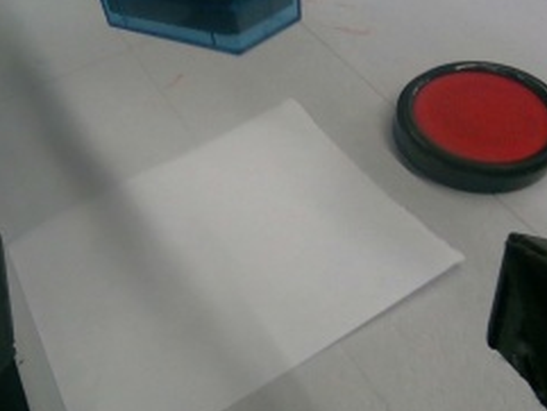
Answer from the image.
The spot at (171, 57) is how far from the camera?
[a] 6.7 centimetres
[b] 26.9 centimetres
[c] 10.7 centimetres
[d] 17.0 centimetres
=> [b] 26.9 centimetres
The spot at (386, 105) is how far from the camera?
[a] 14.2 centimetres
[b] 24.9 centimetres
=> [b] 24.9 centimetres
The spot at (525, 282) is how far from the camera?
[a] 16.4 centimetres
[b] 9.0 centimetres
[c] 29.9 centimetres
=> [b] 9.0 centimetres
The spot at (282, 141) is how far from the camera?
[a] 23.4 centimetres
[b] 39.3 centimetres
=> [a] 23.4 centimetres
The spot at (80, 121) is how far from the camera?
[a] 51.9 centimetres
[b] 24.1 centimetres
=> [b] 24.1 centimetres
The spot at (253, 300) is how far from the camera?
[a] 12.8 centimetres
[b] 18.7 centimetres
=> [b] 18.7 centimetres
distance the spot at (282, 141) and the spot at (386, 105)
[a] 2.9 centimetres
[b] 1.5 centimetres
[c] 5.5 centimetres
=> [c] 5.5 centimetres
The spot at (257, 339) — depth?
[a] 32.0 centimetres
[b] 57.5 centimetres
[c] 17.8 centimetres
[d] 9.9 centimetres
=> [c] 17.8 centimetres
